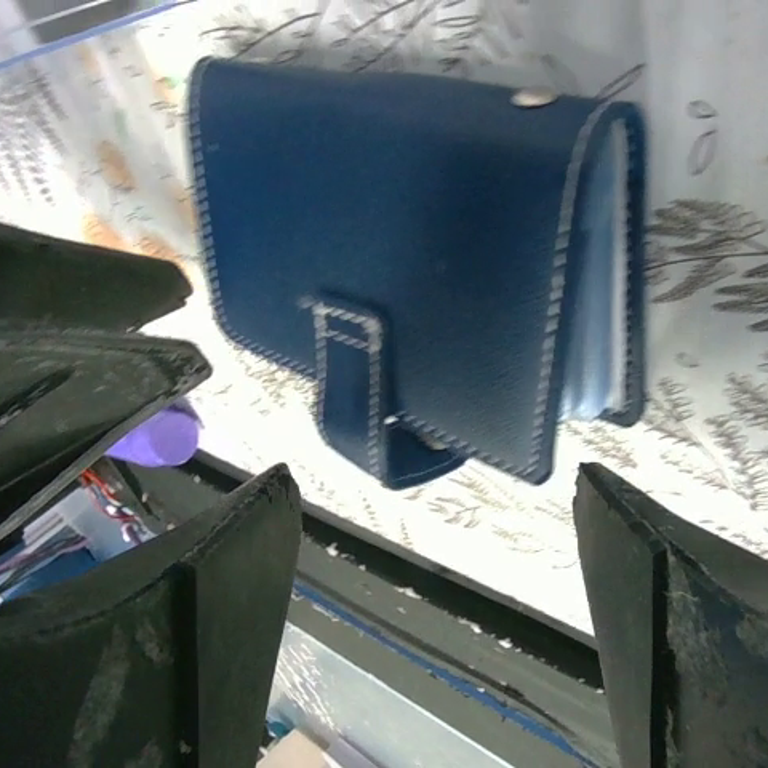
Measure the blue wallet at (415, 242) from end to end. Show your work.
Actual span: about 9.1 cm
Endpoints: (414, 484), (417, 76)
Span in the image = sqrt((417 - 414)^2 + (484 - 76)^2) = 408 px
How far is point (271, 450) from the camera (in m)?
0.30
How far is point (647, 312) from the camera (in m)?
0.14
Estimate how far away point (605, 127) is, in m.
0.11
